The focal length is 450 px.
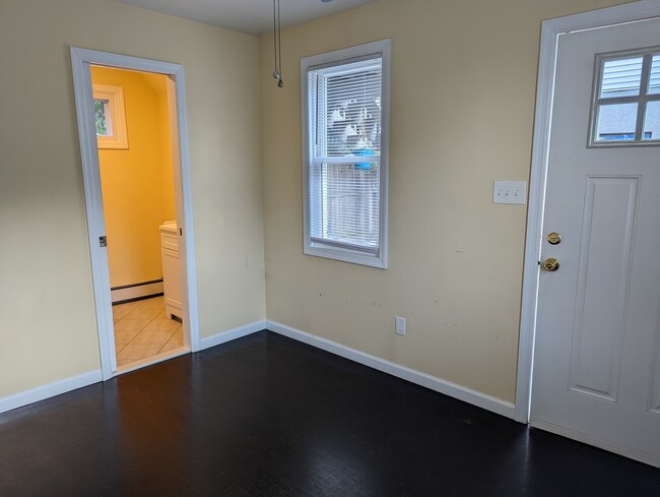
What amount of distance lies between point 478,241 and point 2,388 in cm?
296

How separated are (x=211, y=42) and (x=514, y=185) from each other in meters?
2.45

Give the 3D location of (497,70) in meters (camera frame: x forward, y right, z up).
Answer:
(2.40, 0.90, 0.95)

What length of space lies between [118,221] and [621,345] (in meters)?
4.54

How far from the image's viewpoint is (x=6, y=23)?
2486 mm

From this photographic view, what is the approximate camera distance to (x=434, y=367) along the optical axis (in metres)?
2.92

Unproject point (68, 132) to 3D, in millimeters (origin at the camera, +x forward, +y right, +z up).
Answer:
(2770, -1618, 717)

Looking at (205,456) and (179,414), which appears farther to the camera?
(179,414)

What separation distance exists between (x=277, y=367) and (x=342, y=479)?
1.30 metres

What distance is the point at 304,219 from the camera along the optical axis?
11.7 feet

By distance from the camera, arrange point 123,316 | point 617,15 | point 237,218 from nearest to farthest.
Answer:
point 617,15
point 237,218
point 123,316

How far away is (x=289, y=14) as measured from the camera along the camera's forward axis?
313 cm

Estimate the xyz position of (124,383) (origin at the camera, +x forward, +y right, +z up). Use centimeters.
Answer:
(306, -141, -92)

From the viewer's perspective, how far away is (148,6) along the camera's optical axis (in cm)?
296

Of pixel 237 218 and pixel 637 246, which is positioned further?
pixel 237 218

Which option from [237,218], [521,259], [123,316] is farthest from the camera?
[123,316]

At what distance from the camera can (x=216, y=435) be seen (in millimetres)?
2471

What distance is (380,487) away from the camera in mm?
2047

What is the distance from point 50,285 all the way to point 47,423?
82cm

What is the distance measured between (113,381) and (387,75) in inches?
108

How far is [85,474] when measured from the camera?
2.16 metres

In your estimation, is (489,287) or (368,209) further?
(368,209)

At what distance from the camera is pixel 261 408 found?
2756 mm
